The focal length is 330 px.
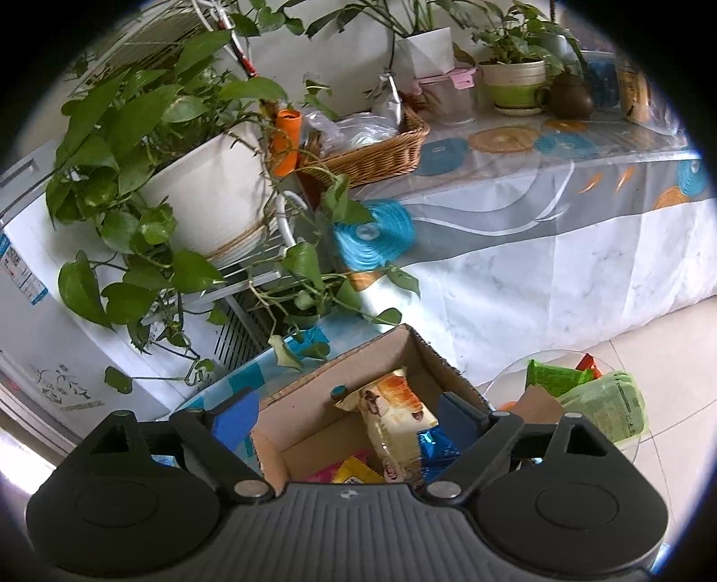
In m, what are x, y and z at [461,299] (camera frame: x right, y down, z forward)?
(0.171, -0.010, 0.482)

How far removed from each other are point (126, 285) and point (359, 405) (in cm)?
27.1

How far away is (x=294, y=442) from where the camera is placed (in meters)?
0.34

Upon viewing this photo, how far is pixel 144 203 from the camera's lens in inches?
11.21

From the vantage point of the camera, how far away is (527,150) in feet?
1.25

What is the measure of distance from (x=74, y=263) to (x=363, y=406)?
0.34 m

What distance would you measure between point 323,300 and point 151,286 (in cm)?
20.5

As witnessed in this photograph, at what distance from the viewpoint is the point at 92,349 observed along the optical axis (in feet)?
1.24

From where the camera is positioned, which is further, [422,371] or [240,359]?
[240,359]

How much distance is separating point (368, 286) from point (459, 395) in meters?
0.21

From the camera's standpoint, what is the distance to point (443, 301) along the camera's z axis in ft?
1.59

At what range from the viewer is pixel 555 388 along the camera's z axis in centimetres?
42.9

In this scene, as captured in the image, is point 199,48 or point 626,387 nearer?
point 199,48

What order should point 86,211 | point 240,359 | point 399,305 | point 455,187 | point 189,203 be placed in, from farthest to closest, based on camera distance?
point 240,359, point 399,305, point 455,187, point 189,203, point 86,211

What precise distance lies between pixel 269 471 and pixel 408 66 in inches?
25.38

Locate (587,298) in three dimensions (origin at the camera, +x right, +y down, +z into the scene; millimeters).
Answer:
(420, -14, 474)

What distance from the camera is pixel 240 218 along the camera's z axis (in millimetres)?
370

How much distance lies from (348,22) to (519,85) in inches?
13.37

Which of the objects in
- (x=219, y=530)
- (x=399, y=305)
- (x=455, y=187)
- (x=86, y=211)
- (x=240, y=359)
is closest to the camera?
(x=219, y=530)

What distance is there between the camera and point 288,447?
0.34 meters

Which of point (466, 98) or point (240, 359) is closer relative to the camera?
point (466, 98)

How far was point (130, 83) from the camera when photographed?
25.1 cm

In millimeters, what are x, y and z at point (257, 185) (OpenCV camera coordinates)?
(-109, -148, 378)
